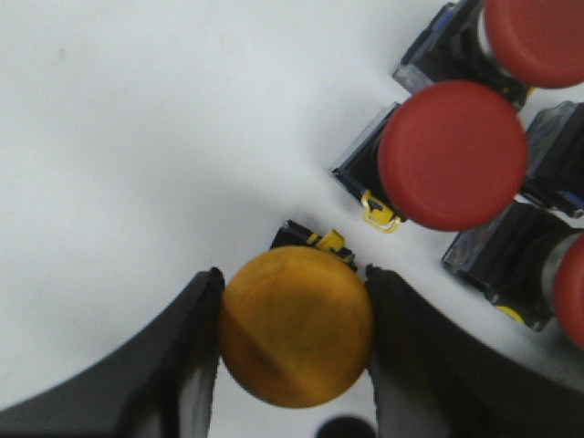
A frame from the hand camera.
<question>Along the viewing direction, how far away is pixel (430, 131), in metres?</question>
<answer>approx. 0.113m</answer>
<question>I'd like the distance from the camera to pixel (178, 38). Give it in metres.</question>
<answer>approx. 0.180m</answer>
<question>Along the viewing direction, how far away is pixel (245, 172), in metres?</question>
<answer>approx. 0.185m</answer>
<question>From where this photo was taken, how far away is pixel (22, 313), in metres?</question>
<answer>approx. 0.182m</answer>
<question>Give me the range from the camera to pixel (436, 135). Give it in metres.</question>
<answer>approx. 0.113m</answer>
